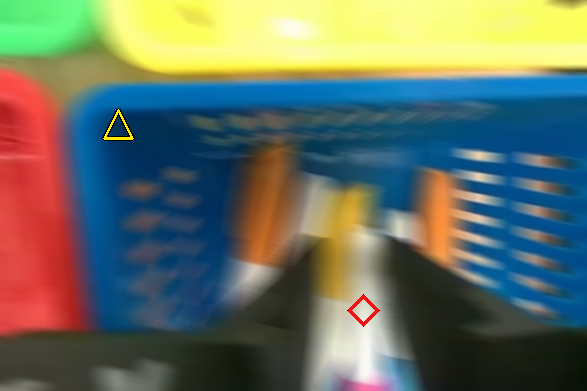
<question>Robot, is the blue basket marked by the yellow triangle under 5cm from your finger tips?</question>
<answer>no</answer>
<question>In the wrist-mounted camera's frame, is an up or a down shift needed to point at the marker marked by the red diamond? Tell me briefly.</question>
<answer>That's a move down.</answer>
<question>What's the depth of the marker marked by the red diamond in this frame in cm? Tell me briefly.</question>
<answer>I'd estimate 10.8cm.</answer>
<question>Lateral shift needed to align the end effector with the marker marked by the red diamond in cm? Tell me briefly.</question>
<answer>Estimate: 0.3cm right.</answer>
